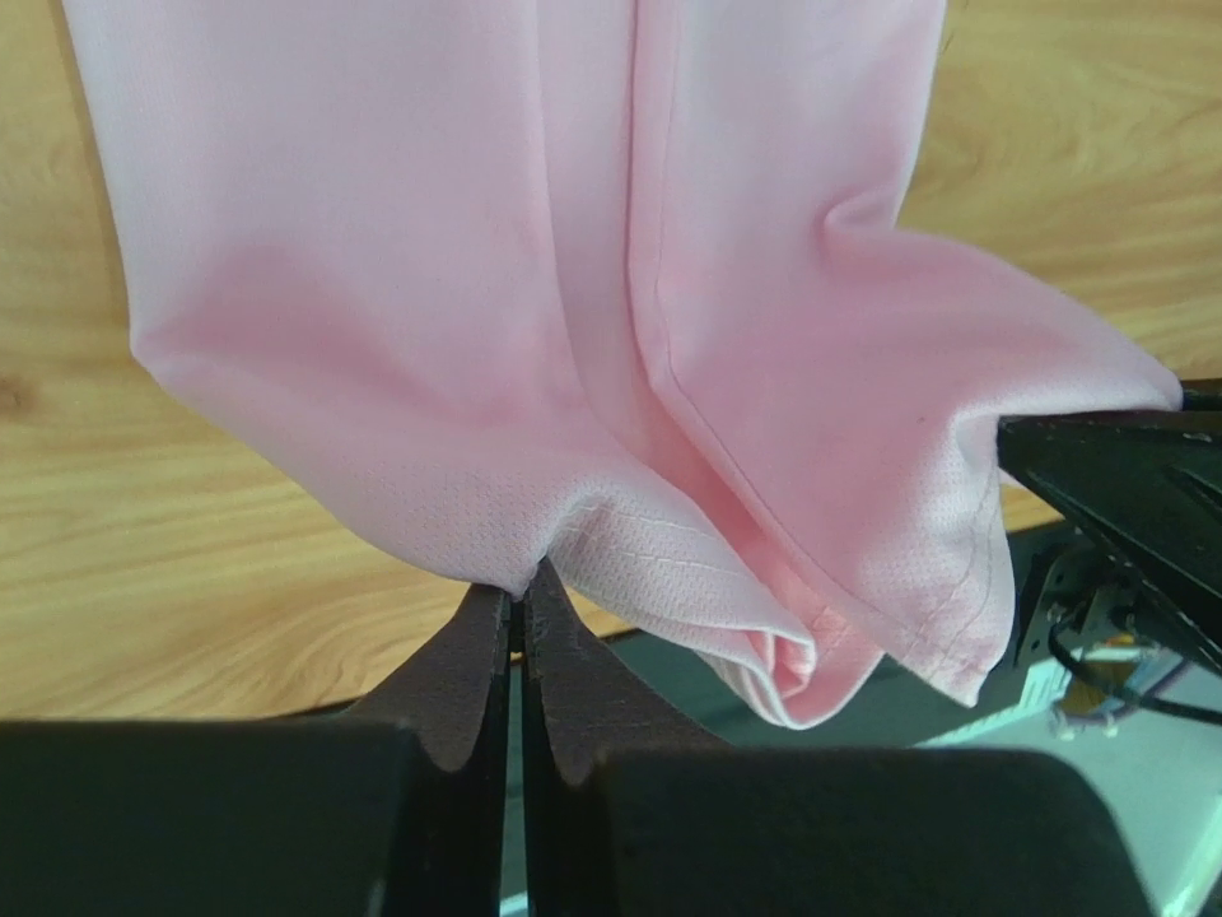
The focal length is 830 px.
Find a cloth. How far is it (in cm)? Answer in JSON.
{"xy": [462, 345], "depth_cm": 22.5}
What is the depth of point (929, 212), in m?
0.287
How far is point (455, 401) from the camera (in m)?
0.227
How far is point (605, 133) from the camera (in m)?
0.226
